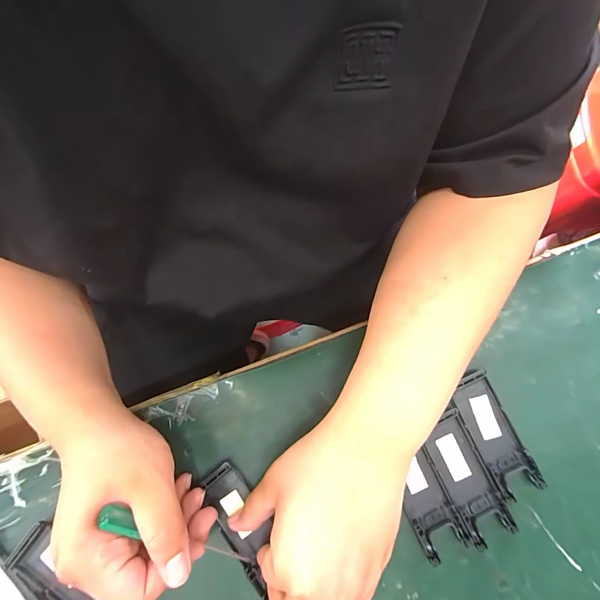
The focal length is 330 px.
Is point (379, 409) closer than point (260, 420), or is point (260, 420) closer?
point (379, 409)

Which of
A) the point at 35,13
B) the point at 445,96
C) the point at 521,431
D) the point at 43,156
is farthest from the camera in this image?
the point at 521,431

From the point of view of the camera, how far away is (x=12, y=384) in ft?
0.829

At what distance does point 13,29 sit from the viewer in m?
0.142

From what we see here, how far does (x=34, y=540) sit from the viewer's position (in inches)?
10.19

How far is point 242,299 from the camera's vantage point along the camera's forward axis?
0.308m

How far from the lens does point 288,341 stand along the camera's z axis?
3.405ft

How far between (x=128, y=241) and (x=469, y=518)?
35.2 centimetres

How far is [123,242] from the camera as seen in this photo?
253 millimetres

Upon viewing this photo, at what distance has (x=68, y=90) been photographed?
0.165m

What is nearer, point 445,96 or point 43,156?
point 43,156

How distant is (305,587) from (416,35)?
0.310 meters

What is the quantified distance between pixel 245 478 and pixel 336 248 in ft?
0.754

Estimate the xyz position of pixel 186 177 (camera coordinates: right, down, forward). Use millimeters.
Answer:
(-81, -87, 232)

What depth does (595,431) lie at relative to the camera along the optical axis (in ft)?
0.937

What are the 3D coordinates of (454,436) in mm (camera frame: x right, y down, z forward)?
(135, 118, 284)

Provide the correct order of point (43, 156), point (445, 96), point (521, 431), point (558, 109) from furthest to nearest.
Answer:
point (521, 431), point (558, 109), point (445, 96), point (43, 156)

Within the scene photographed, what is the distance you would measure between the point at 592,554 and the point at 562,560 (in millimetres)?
25

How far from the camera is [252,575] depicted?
0.838 feet

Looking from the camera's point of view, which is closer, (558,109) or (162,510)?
(162,510)

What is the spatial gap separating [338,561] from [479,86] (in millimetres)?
303

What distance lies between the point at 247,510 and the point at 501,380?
0.240 metres

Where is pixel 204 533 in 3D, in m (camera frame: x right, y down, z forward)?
(-0.070, 0.169, 0.238)
